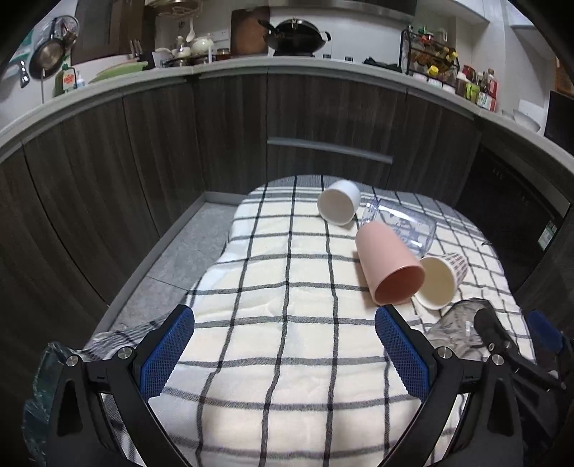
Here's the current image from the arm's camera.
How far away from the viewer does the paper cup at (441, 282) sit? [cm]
22.8 cm
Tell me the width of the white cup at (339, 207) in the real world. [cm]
6.5 cm
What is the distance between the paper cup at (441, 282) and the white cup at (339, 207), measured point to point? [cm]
20.3 cm
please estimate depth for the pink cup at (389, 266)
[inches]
8.8 in
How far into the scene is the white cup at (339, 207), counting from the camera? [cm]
35.7 cm
